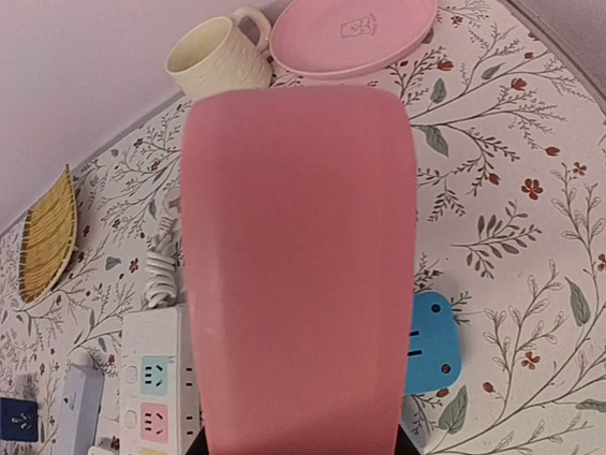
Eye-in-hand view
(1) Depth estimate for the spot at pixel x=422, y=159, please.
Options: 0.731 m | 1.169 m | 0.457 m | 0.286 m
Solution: 0.286 m
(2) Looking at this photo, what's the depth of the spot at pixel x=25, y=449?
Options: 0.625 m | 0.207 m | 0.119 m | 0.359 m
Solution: 0.359 m
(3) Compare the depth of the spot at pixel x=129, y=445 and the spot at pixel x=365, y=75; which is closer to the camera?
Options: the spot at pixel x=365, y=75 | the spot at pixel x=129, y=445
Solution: the spot at pixel x=129, y=445
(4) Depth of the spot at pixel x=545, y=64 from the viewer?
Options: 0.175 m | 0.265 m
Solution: 0.265 m
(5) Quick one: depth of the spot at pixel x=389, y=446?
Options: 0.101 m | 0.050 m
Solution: 0.050 m
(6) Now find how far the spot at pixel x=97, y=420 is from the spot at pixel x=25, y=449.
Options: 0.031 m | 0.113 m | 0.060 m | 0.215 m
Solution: 0.215 m
